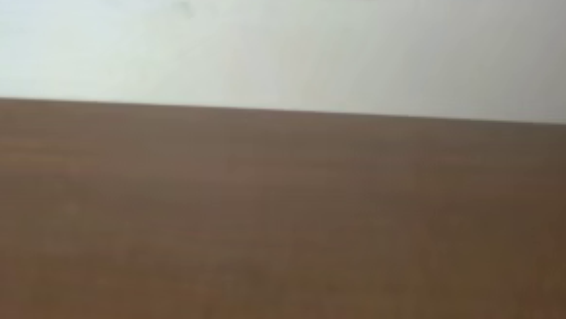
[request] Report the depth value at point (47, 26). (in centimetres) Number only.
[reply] 58.9
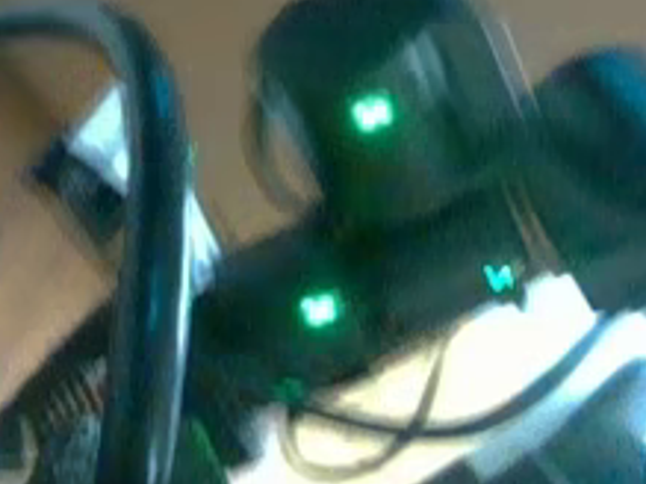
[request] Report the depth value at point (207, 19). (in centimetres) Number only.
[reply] 97.9
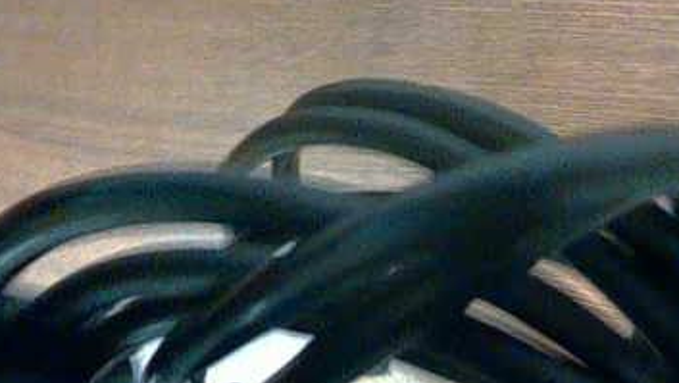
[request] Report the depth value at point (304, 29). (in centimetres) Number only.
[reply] 34.2
